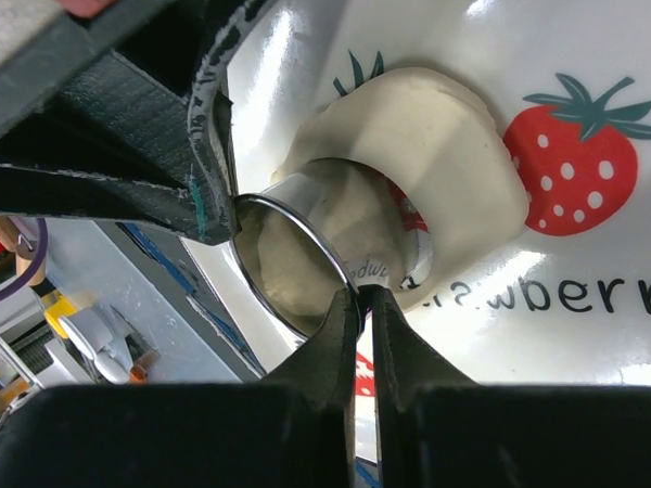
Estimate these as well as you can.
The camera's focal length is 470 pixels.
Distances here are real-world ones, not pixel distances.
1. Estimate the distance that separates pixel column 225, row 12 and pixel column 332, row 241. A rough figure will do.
8 cm
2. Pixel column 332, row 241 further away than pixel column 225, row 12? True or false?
True
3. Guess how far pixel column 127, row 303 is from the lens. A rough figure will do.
48 cm
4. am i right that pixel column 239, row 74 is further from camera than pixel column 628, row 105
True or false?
True
